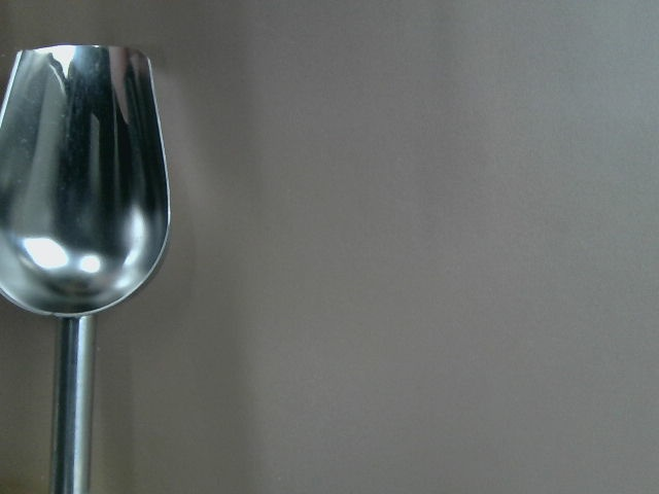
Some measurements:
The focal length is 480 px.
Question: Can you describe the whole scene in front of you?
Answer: A shiny metal scoop with a rounded bowl and a straight, slender handle lies along the left side of the view. The rest of the view is a plain, grey-brown surface with nothing else on it.

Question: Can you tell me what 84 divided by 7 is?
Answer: 84 divided by 7 is 12.

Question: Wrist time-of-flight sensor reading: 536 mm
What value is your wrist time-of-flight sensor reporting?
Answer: My wrist time-of-flight sensor is reporting 536 mm.

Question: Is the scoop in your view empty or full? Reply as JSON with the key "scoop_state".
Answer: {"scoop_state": "empty"}

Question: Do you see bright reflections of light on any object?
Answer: Yes, there are bright reflections of light on a polished object at the left.

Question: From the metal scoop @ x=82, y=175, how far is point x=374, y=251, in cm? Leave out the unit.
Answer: 16.9

